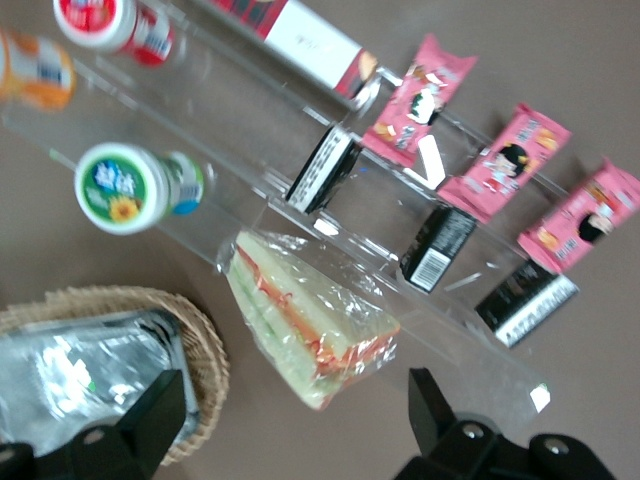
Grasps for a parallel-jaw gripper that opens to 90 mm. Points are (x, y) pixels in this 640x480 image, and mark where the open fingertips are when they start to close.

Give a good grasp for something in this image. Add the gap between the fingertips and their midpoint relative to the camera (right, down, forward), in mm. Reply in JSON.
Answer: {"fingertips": [[480, 279], [544, 327]], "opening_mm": 76, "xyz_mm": [172, 58, 350]}

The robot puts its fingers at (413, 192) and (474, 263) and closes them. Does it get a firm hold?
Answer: Yes

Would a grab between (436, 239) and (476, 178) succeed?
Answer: No

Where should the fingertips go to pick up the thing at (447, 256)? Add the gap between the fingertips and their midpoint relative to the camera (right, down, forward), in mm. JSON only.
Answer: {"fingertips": [[405, 233], [455, 262]], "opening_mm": 53, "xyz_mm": [96, 7, 349]}

